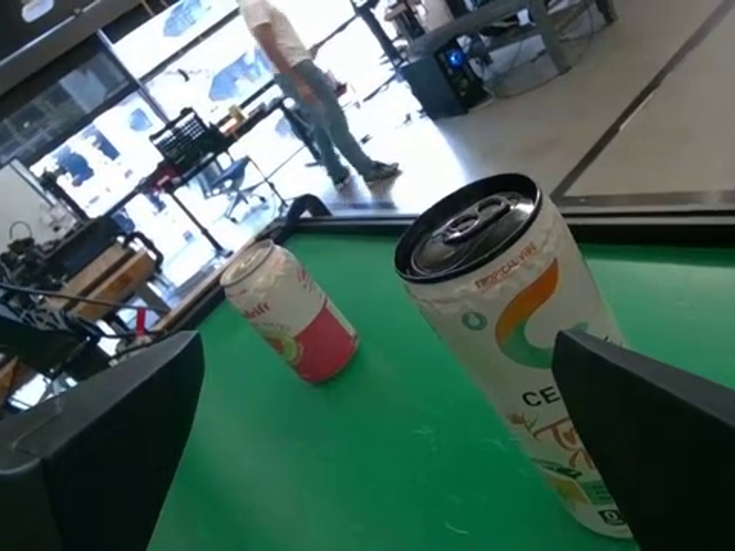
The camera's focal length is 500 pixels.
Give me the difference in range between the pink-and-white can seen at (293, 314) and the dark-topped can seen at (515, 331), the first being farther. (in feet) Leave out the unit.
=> 0.8
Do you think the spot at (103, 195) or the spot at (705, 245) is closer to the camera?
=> spot at (705, 245)
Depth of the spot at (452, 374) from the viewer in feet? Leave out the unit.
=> 1.2
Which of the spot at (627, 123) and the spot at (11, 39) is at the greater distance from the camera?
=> spot at (11, 39)
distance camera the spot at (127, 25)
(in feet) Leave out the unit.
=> 11.6
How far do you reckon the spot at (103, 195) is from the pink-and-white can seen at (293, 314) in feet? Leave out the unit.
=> 11.8
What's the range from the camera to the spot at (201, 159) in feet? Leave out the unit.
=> 11.1
